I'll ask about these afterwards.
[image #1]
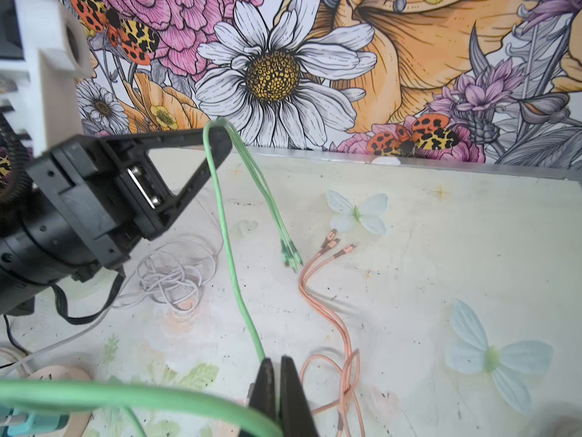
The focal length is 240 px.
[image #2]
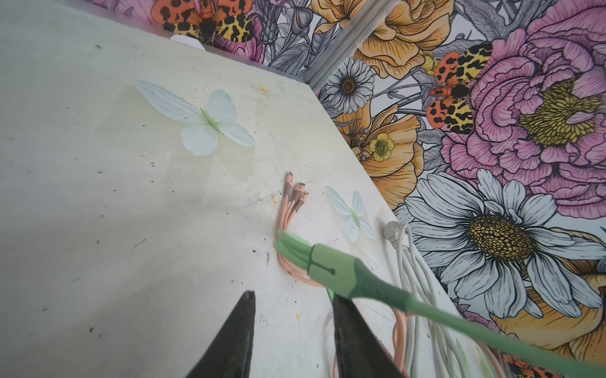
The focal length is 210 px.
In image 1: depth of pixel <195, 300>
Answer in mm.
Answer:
360
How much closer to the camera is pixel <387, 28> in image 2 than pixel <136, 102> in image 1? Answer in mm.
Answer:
72
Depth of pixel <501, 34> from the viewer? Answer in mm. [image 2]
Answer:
381
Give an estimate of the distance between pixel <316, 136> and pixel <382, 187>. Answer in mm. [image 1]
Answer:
168
